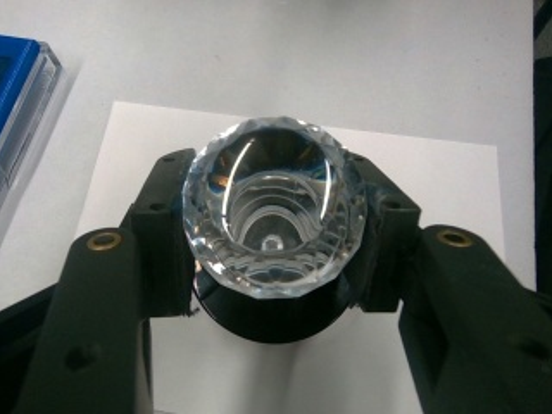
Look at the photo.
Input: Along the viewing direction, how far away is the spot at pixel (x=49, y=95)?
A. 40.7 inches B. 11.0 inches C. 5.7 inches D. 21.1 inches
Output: C
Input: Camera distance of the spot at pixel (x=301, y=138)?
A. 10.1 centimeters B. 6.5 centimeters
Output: A
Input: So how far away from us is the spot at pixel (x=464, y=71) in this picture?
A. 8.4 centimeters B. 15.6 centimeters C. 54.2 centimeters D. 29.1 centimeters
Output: B
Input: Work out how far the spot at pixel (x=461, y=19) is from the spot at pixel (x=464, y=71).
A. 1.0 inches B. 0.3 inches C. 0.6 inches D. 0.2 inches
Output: A
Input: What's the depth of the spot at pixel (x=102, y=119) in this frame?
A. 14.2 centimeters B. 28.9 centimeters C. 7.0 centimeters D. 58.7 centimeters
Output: A
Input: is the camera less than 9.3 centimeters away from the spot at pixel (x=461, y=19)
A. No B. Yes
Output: A
